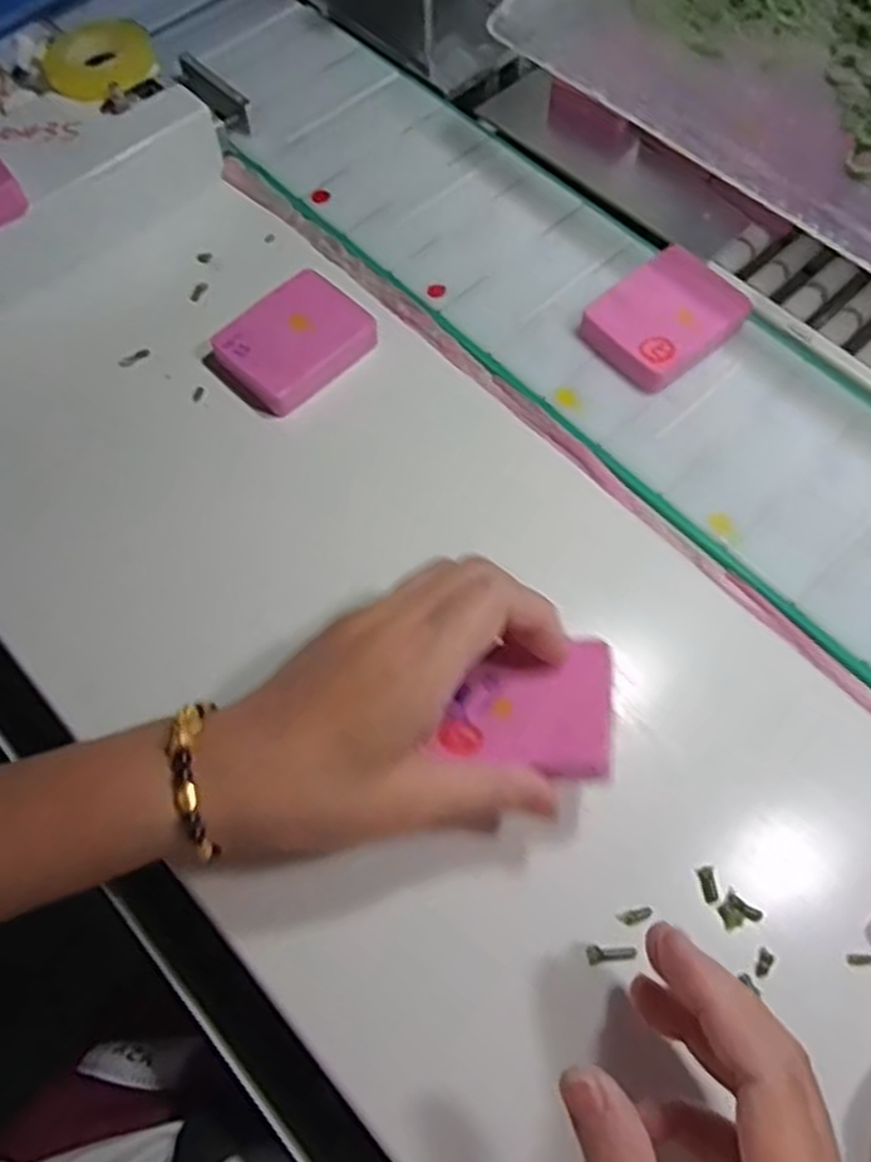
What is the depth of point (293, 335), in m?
0.41
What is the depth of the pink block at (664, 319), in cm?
41.1
